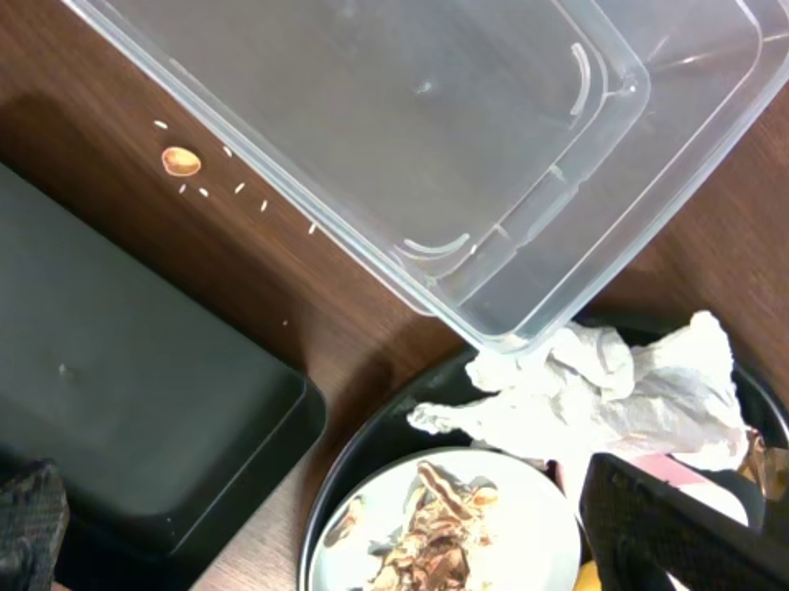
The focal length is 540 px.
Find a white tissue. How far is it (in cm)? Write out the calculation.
Location: (595, 396)
Endpoints: (577, 325), (577, 457)
Apparent size = 457 - 325 = 132 px
True size ~ 8.0 cm
Depth = focal length * true size / apparent size = 540 * 8.0 / 132 = 32.7 cm
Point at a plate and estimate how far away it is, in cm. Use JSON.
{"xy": [536, 549], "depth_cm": 36.7}
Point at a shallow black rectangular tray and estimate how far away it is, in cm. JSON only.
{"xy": [7, 350], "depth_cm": 31.2}
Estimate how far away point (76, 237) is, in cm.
30.0
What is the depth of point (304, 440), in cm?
32.7
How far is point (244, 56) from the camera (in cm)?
28.6
